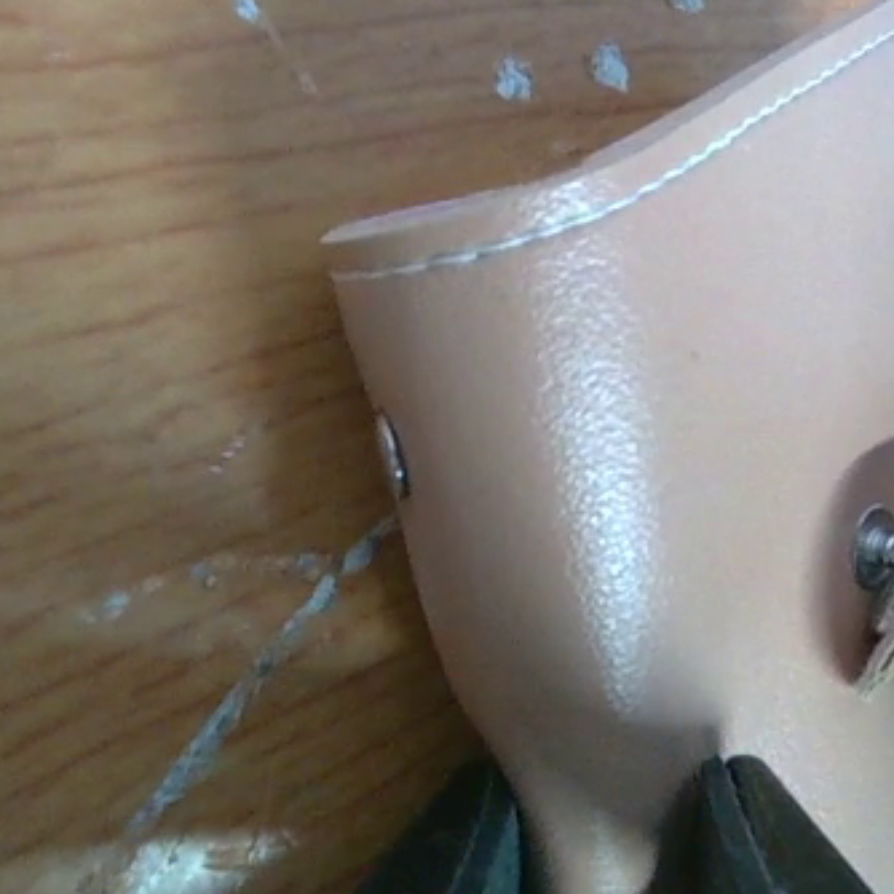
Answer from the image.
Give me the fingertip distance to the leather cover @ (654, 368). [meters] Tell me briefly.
Around 0.044 m to the leather cover @ (654, 368).
